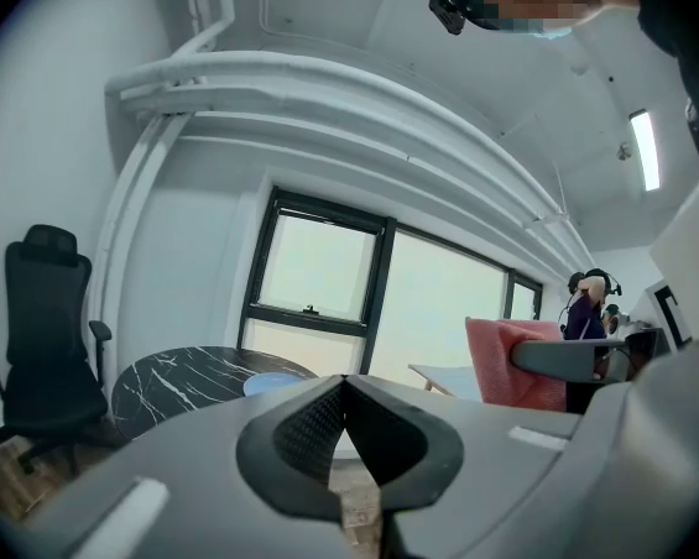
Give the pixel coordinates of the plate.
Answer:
(274, 382)

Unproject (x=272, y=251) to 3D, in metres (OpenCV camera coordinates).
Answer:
(-0.554, -0.205, 1.285)

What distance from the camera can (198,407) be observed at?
1.231 feet

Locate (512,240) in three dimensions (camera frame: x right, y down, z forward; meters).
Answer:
(1.580, -0.386, 1.476)

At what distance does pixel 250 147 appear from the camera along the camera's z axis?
37.27 inches

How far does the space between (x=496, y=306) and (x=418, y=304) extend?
1.153 m

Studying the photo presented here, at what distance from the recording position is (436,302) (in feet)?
5.251

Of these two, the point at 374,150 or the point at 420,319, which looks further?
the point at 420,319

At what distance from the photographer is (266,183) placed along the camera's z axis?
1.043 m

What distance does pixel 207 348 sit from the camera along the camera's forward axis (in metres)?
0.776

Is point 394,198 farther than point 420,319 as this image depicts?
No

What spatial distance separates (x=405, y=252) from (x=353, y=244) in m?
0.451

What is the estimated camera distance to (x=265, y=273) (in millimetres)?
1261

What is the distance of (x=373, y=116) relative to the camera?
763mm

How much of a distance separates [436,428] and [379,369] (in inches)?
60.16

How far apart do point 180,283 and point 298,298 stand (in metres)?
0.779

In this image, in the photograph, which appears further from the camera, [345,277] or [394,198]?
[345,277]

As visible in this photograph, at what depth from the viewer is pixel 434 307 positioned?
5.231ft
